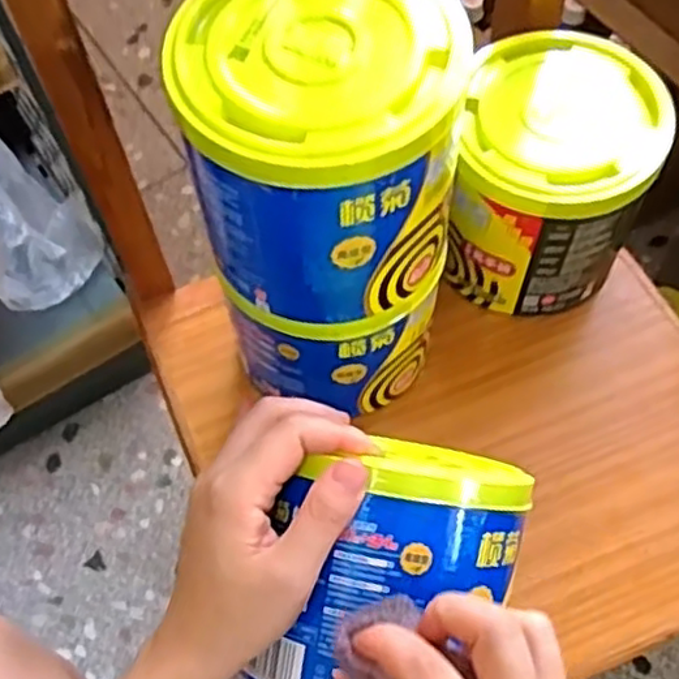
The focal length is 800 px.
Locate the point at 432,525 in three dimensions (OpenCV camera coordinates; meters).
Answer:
(0.044, 0.089, 0.365)

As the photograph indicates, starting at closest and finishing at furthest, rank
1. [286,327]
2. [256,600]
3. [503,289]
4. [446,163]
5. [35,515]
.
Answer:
[256,600]
[446,163]
[286,327]
[503,289]
[35,515]

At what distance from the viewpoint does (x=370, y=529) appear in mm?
333

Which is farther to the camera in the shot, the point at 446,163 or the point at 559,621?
the point at 559,621

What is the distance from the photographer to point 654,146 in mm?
507

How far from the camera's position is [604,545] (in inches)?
19.16

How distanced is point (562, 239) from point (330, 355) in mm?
162

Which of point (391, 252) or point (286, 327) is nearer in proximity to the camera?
point (391, 252)

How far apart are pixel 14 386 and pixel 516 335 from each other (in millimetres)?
554

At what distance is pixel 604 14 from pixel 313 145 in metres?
0.795

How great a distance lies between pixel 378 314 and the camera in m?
0.444

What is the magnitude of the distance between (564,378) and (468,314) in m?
0.082

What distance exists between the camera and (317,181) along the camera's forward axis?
1.175 feet

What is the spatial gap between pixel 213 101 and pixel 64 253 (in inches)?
24.63

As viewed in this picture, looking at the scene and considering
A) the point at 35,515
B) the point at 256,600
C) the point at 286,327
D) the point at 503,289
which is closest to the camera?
the point at 256,600

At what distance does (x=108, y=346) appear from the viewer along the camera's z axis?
911 millimetres

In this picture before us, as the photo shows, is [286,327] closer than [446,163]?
No

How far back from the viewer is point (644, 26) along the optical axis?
997 millimetres

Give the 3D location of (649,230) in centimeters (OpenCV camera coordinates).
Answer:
(40.7, -13.3, 109.4)

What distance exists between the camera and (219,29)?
0.387 meters

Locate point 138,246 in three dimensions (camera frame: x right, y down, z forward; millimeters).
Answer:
(-135, -58, 558)

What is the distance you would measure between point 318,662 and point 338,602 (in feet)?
0.094

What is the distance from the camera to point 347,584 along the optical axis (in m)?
0.333
